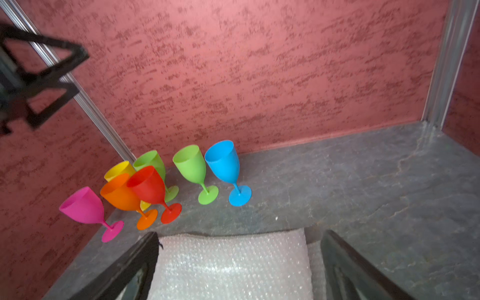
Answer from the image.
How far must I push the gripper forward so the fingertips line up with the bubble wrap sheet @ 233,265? 0.144 meters along the approach axis.
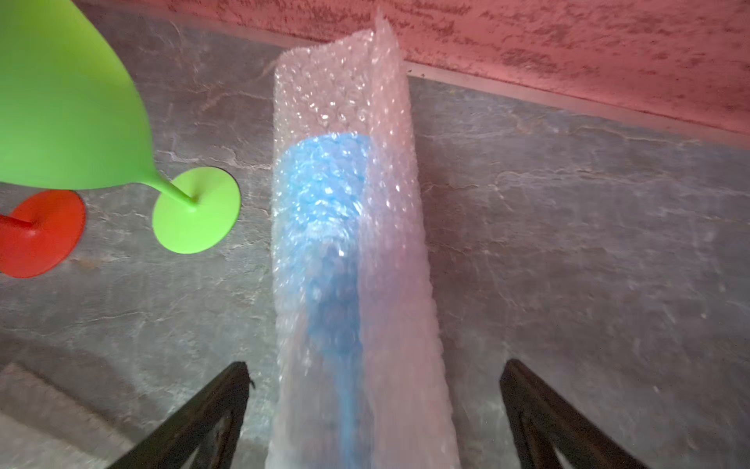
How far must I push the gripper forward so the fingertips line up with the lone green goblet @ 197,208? 0.144 meters along the approach axis.
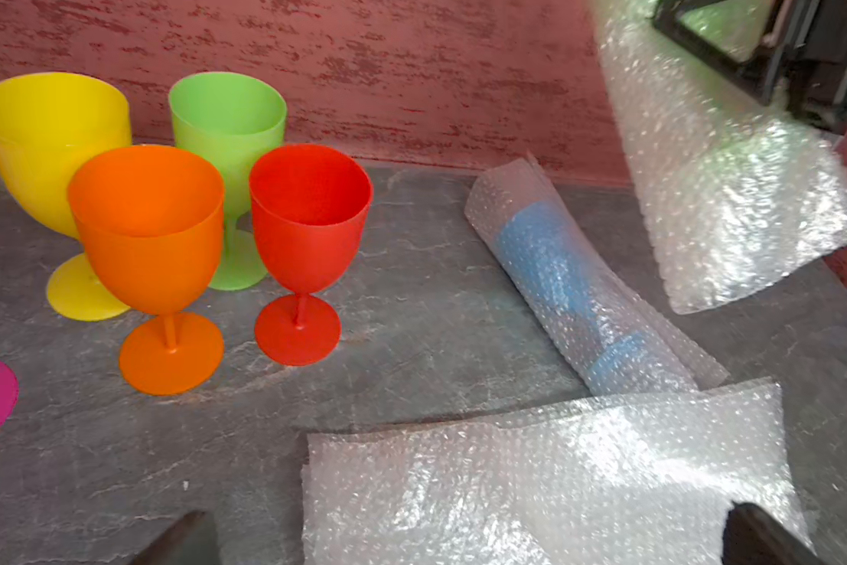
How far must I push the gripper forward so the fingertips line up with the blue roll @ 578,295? 0.364 meters along the approach axis.
